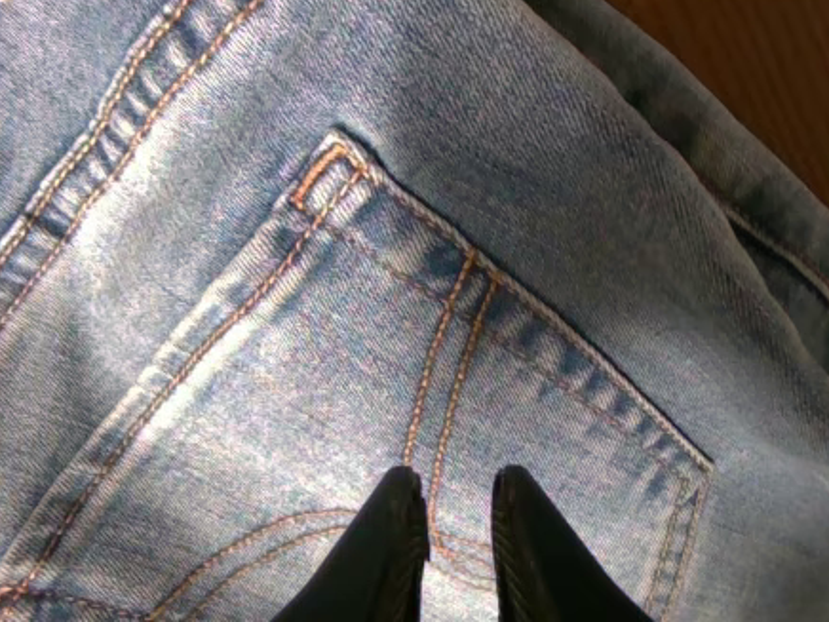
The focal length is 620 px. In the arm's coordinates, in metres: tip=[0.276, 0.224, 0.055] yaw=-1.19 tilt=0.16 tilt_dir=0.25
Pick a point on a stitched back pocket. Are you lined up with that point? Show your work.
Stitched back pocket: pixel (364, 356)
Spot straight below the gripper: (452, 408)
Gap right in the image ≈ -0.017 m
Gap up in the image ≈ 0.012 m
Image right, in the arm's axes = (cos(yaw), sin(yaw)) = (cos(-1.19), sin(-1.19)) = (0.372, -0.928)
Image up, in the arm's axes = (-sin(yaw), cos(yaw)) = (0.928, 0.372)
Move = gap right × image right + gap up × image up = -0.017 × (0.372, -0.928) + 0.012 × (0.928, 0.372) = (0.005, 0.020) m
Goal = tip + move = (0.276, 0.224) + (0.005, 0.020) = (0.281, 0.244) m
Length of the move = √(0.005² + 0.020²) = 0.021 m
Lined up (within 0.02 m)? 0.021 ≥ 0.02, so no
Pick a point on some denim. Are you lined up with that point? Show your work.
Denim: pixel (316, 219)
Spot straight below the gripper: (452, 408)
Gap right in the image ≈ -0.024 m
Gap up in the image ≈ 0.040 m
Image right, in the arm's axes = (cos(yaw), sin(yaw)) = (cos(-1.19), sin(-1.19)) = (0.372, -0.928)
Image up, in the arm's axes = (-sin(yaw), cos(yaw)) = (0.928, 0.372)
Move = gap right × image right + gap up × image up = -0.024 × (0.372, -0.928) + 0.040 × (0.928, 0.372) = (0.028, 0.037) m
Goal = tip + move = (0.276, 0.224) + (0.028, 0.037) = (0.304, 0.261) m
Length of the move = √(0.028² + 0.037²) = 0.046 m
Lined up (within 0.02 m)? 0.046 ≥ 0.02, so no
